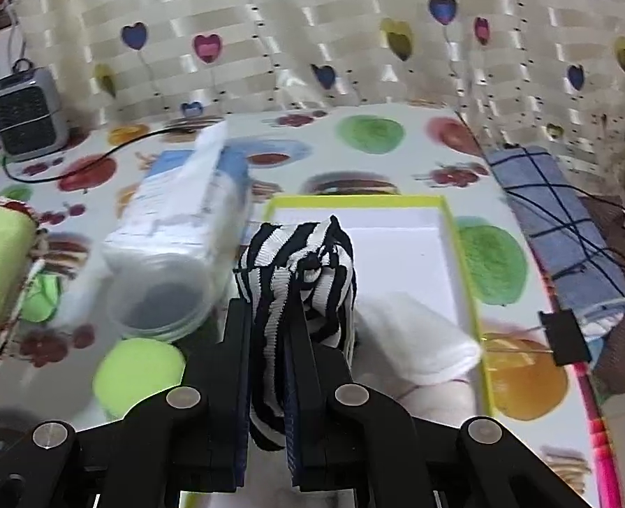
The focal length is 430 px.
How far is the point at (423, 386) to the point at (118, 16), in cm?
67.4
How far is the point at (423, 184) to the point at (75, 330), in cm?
35.0
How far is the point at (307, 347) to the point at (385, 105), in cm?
53.1
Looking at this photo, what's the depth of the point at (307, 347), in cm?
9.8
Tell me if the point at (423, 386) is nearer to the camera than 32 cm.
yep
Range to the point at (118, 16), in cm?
56.1
